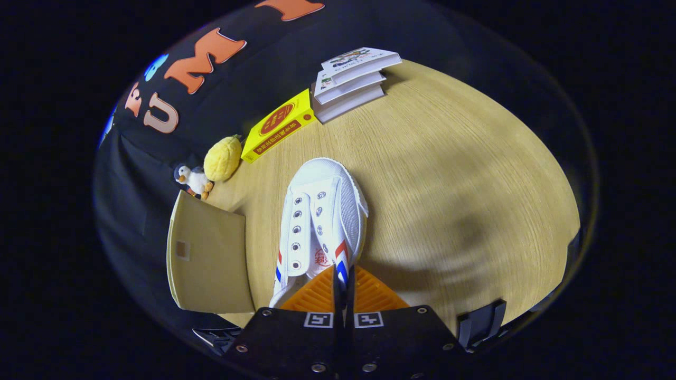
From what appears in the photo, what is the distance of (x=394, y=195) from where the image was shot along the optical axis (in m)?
0.218

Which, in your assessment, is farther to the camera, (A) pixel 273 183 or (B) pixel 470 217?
(A) pixel 273 183

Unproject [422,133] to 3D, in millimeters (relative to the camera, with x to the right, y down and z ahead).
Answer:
(121, -113, 233)

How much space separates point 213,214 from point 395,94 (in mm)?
483

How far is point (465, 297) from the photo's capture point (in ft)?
0.396

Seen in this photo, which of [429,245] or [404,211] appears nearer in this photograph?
[429,245]

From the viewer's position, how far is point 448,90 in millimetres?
239

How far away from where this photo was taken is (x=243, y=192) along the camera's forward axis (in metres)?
0.424

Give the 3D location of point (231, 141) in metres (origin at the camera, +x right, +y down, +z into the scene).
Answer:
(-0.400, -0.227, 0.490)

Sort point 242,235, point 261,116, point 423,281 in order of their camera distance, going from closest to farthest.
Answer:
point 423,281, point 242,235, point 261,116

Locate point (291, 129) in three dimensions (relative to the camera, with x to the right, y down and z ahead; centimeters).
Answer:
(-13.6, -20.1, 40.2)

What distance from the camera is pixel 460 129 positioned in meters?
0.202

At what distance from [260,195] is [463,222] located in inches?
15.44

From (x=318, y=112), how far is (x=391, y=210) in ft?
0.937

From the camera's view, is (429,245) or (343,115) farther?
(343,115)

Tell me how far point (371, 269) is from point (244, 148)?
0.517 m

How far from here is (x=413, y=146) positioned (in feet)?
0.762

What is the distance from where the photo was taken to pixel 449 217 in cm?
17.2

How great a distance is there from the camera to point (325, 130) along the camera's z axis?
35.3cm

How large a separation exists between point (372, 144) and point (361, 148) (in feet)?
0.065

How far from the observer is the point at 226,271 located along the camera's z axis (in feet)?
0.805

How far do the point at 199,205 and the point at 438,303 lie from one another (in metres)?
0.427

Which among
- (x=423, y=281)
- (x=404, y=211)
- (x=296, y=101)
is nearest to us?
(x=423, y=281)
